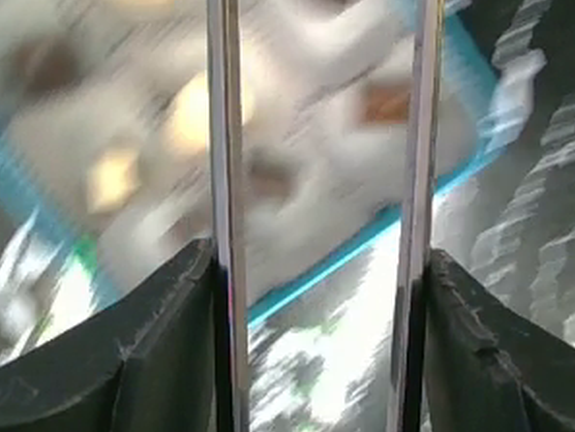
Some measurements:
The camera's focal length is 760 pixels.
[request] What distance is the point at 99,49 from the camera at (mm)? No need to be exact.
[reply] 326mm
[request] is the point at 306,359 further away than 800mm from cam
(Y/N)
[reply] N
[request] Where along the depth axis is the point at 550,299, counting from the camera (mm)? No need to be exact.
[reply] 382mm
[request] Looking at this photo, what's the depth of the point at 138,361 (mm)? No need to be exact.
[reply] 87mm
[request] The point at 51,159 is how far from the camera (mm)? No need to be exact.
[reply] 334mm
